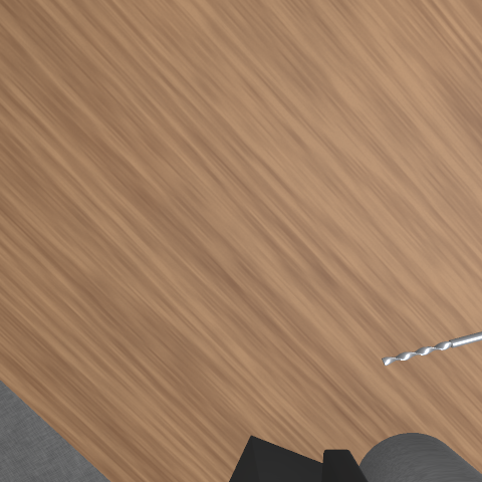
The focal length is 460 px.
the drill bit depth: 206 mm
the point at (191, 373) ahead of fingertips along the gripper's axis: 100 mm
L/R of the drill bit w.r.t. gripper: Right
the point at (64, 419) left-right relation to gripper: Left
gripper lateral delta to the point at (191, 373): 12 mm to the right
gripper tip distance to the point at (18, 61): 164 mm
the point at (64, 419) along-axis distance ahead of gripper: 102 mm
